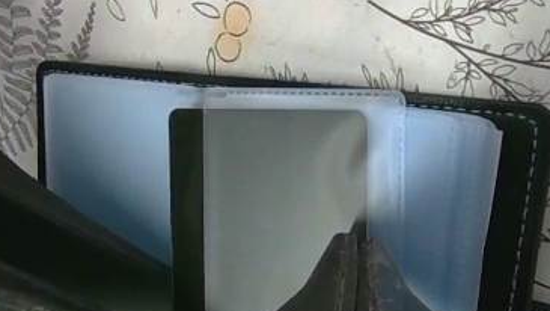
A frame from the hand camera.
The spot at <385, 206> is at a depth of 15 cm.
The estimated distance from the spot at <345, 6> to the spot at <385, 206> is 5 cm.
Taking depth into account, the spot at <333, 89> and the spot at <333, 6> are 2 cm apart.
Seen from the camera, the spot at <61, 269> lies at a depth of 18 cm.
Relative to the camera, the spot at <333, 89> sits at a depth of 16 cm.
